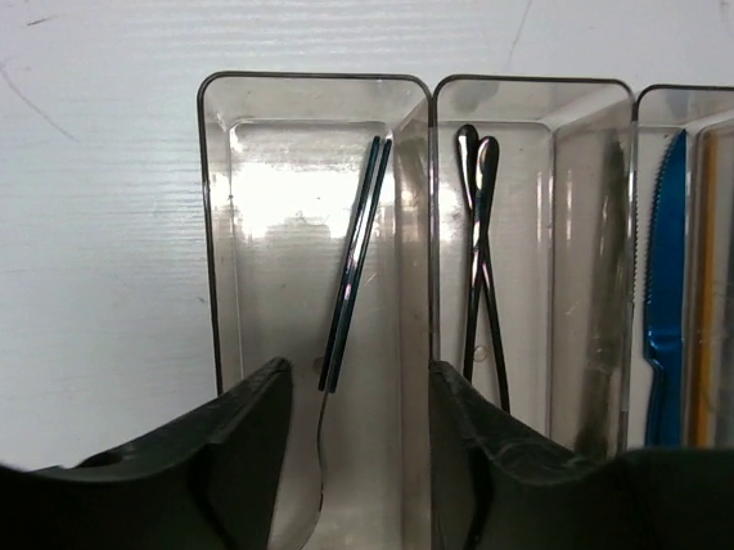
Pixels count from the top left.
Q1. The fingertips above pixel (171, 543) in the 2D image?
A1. Yes.

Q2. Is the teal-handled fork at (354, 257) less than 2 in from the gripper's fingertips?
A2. No.

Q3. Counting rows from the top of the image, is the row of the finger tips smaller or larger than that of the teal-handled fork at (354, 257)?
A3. Larger.

